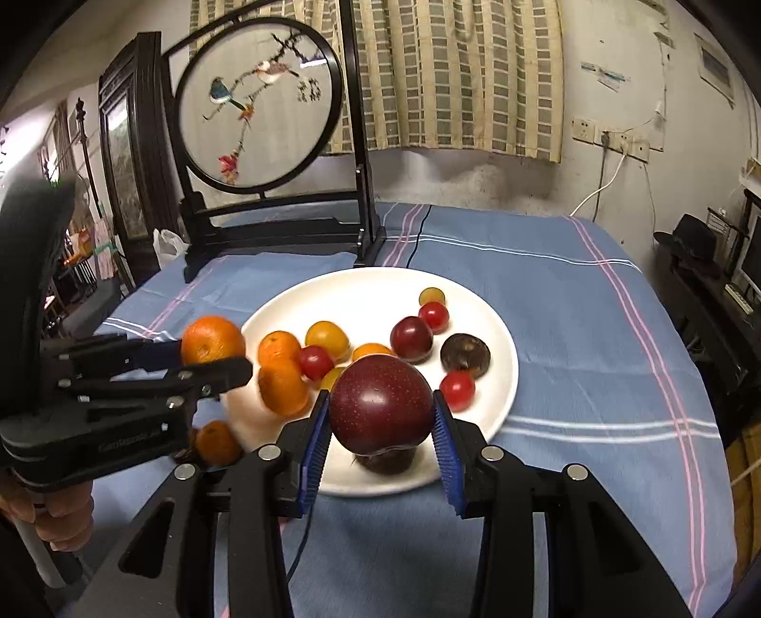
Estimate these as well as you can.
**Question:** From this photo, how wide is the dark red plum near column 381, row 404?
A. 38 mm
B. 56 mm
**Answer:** A. 38 mm

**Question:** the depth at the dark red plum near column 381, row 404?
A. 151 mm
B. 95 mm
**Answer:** B. 95 mm

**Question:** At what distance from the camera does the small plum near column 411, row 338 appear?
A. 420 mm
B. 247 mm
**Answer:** B. 247 mm

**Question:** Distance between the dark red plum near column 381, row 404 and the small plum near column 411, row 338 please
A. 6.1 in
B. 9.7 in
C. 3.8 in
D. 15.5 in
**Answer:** A. 6.1 in

